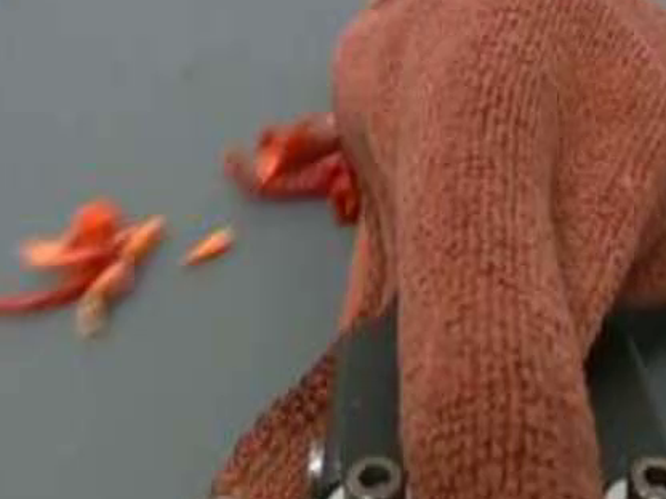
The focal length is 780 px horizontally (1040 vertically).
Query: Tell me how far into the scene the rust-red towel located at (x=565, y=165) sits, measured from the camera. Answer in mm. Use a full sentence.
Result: The estimated depth of the rust-red towel located at (x=565, y=165) from the camera is 116 mm.
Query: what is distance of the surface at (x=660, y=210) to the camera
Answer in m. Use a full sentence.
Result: The distance between the lens and the surface at (x=660, y=210) is 0.122 m.
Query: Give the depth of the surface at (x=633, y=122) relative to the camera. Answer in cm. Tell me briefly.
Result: The depth of the surface at (x=633, y=122) is 12.2 cm.
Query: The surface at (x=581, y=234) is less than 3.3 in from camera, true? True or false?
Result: False
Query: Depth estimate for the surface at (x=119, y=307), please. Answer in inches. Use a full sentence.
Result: The surface at (x=119, y=307) lies at roughly 6.3 in from the camera.
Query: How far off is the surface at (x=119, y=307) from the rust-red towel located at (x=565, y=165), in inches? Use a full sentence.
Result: Between the rust-red towel located at (x=565, y=165) and the surface at (x=119, y=307), the distance is 3.6 in.
